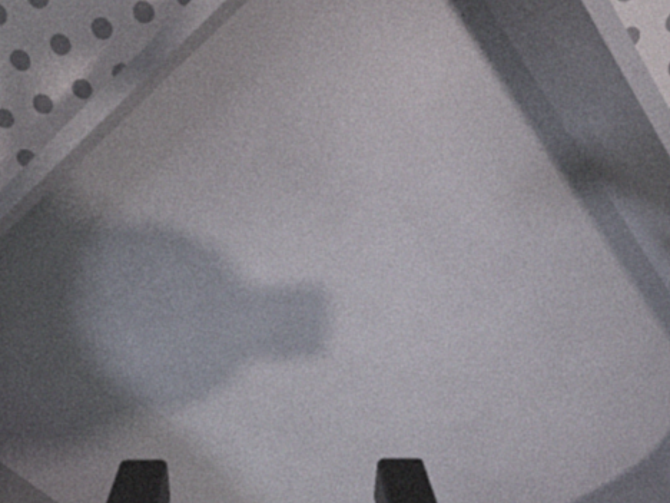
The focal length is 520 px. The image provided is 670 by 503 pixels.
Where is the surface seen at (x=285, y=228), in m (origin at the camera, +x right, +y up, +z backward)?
(-0.014, 0.006, -0.144)

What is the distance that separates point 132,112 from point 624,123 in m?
0.111

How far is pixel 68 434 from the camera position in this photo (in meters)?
0.165

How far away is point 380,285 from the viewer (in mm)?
155

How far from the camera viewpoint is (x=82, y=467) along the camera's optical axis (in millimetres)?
171

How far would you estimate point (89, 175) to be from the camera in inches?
5.22

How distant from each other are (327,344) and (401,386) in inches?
1.14

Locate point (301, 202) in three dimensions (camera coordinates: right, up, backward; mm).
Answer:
(-9, 13, -142)

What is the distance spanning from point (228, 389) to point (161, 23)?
0.108m

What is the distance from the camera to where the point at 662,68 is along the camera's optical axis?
0.464 ft

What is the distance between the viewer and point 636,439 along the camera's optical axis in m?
0.189

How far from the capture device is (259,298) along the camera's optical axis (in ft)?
0.500

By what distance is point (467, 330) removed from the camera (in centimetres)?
16.4
